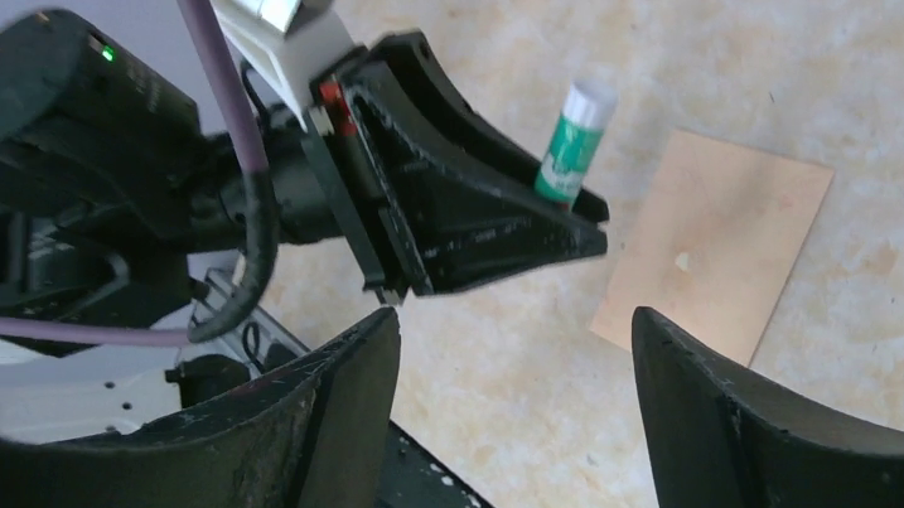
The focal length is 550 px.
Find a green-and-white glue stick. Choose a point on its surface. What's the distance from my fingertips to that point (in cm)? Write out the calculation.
Where the fingertips would meet: at (515, 316), depth ~ 14.9 cm
Green-and-white glue stick: at (590, 103), depth ~ 20.2 cm
Ahead = object depth - fingertip depth = 20.2 - 14.9 = 5.3 cm
Right of the fingertips ~ 2.6 cm
Down from the fingertips ~ -7.1 cm
Total distance = sqrt(ahead**2 + right**2 + down**2) = sqrt(5.3**2 + 2.6**2 + (-7.1)**2) = 9.2 cm
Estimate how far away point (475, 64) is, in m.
0.528
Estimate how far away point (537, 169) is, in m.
0.246
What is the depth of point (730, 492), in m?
0.079
